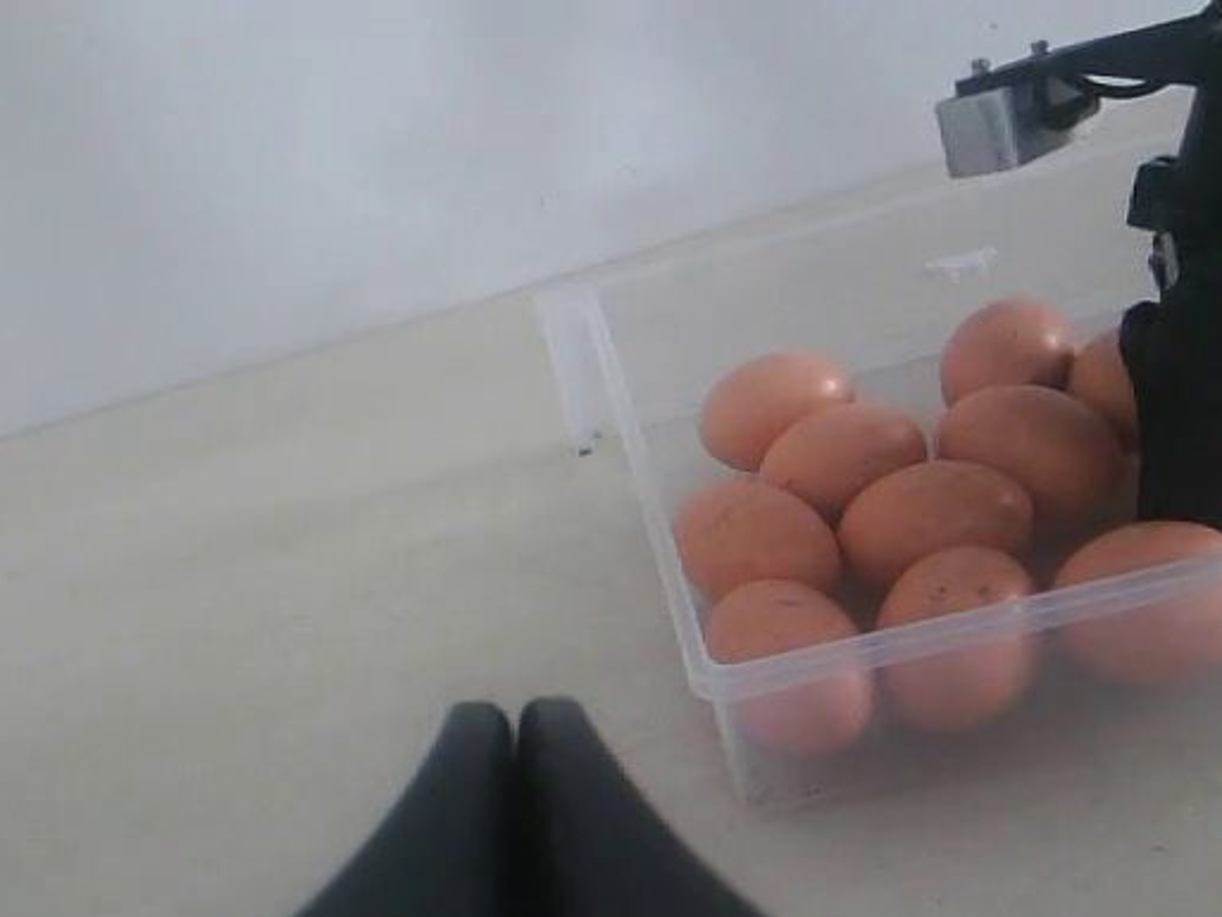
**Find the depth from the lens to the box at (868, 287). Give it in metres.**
0.463 metres.

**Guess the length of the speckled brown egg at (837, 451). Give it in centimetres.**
I make the speckled brown egg at (837, 451) about 4.4 centimetres.

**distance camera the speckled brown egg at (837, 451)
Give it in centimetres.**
The depth is 37.0 centimetres.

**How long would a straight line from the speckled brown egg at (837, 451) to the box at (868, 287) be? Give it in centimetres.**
12.1 centimetres

